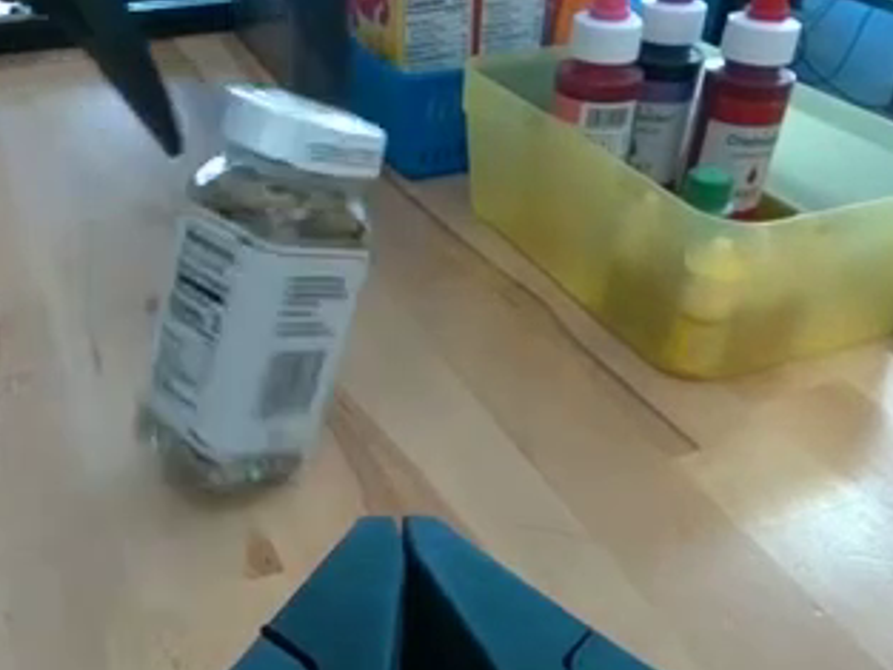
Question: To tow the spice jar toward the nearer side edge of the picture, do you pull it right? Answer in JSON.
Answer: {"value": "no"}

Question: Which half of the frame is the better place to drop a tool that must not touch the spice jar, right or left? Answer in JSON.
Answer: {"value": "right"}

